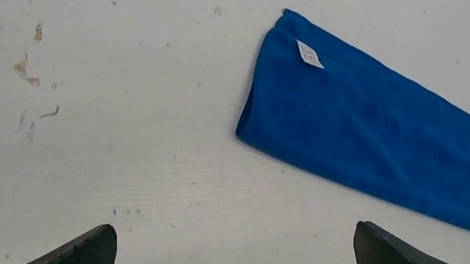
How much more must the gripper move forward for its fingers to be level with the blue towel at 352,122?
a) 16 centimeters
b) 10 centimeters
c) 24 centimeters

c

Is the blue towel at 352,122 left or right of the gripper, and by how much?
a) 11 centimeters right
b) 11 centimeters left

a

